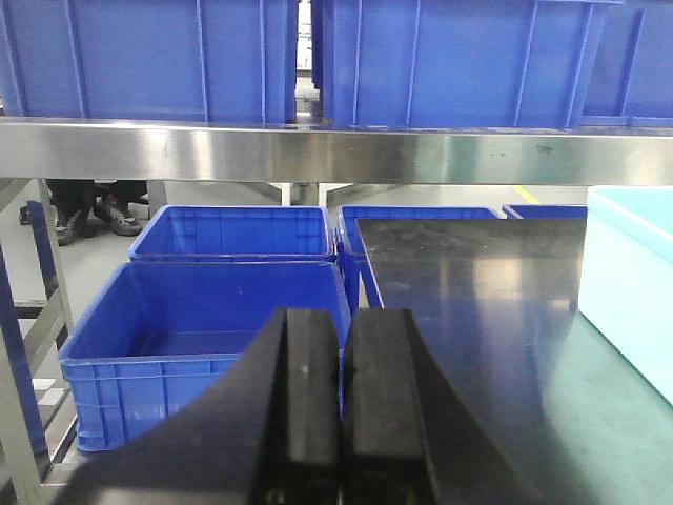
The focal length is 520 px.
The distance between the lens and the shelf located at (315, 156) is twenty-three inches.
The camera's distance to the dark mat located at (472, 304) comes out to seventeen inches.
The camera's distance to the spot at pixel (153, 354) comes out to thirty-nine inches.
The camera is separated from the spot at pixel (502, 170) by twenty-four inches.
